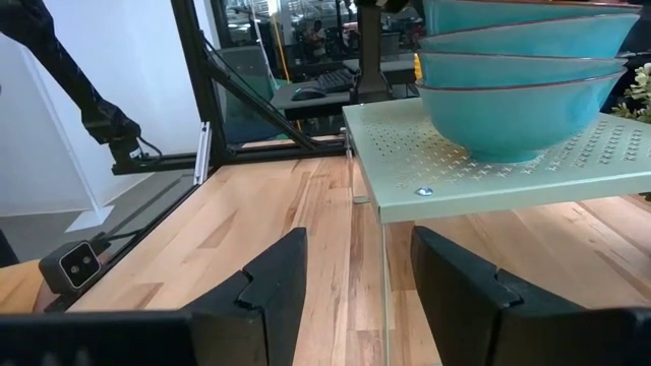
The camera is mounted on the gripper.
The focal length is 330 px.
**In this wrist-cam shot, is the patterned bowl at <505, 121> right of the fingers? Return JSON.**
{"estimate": true}

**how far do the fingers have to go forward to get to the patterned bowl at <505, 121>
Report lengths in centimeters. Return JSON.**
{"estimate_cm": 9.1}

